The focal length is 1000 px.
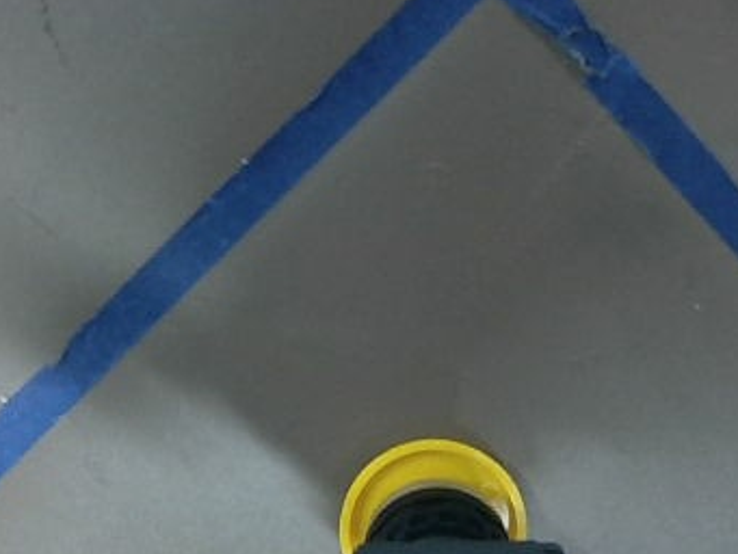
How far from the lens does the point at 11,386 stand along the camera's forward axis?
0.207 m

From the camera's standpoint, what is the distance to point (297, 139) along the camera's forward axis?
0.199 m

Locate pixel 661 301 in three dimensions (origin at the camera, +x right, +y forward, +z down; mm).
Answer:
(60, 207, 5)

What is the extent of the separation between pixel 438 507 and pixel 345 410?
0.032m

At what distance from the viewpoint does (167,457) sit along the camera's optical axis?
0.690ft

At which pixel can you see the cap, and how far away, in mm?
(431,492), 193 mm

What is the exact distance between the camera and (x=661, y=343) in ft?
0.684

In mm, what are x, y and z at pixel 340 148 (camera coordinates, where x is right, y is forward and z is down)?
(-6, 199, -26)

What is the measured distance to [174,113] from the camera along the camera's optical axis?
19.7 centimetres

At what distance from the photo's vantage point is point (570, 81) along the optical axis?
0.198 meters

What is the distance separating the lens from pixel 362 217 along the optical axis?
0.663 ft

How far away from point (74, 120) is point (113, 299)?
0.036m

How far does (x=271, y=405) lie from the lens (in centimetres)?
20.9

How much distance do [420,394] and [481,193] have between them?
44 millimetres

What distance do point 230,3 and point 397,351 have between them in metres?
0.077
